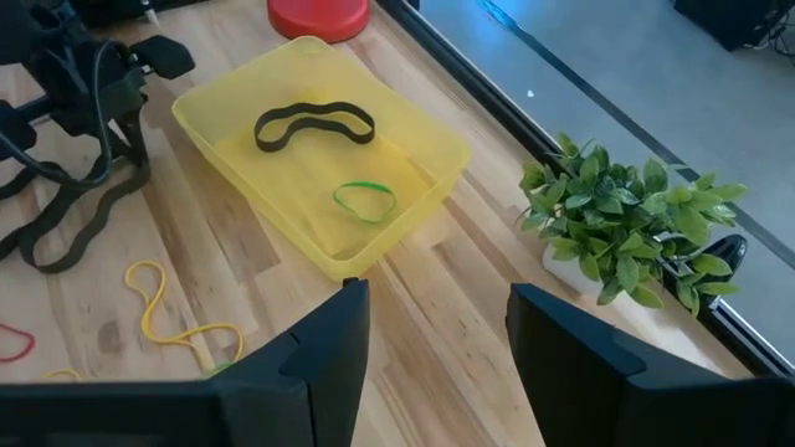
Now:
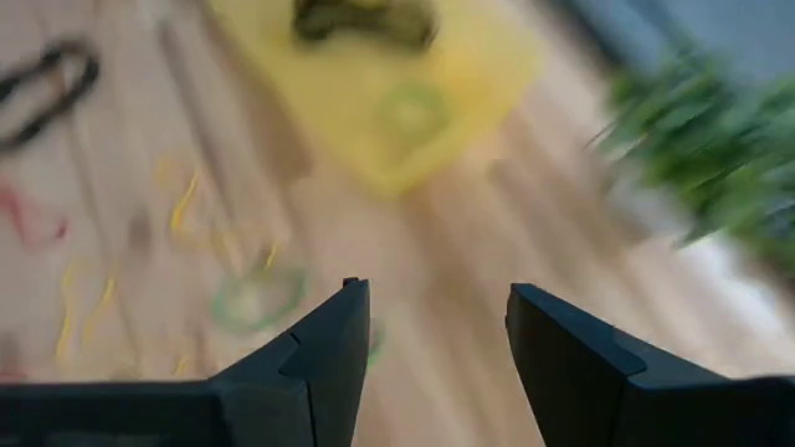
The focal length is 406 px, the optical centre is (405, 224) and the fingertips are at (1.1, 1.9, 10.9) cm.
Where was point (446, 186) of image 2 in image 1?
[398, 268]
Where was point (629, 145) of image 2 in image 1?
[546, 223]
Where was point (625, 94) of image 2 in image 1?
[536, 183]
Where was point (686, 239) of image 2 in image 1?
[606, 296]
